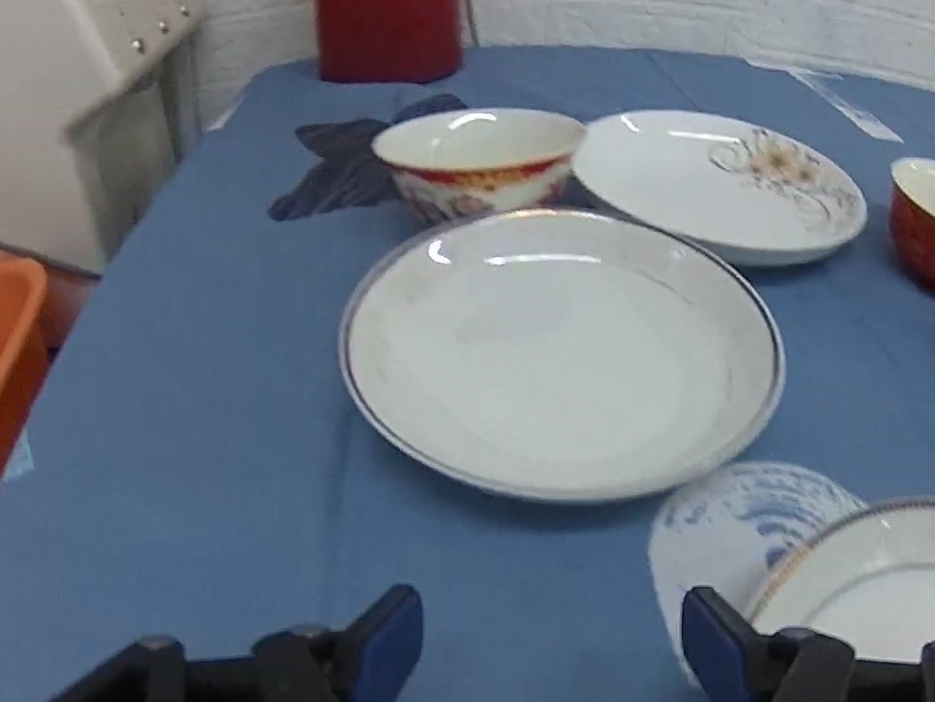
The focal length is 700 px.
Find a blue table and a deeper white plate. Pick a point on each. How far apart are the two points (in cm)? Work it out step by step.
Blue table: at (188, 408), depth ≈ 27.1 cm
Deeper white plate: at (561, 352), depth ≈ 29.5 cm
Gap in the image plane ≈ 16.4 cm
Depth gap = 29.5 - 27.1 = 2.4 cm
Total distance = √(gap in the image plane² + depth gap²) = √(16.4² + 2.4²) = 16.6 cm
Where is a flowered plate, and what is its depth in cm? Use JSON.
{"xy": [720, 184], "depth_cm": 42.6}
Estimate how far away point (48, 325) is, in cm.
53.3
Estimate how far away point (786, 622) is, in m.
0.201
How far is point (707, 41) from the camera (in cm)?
66.7
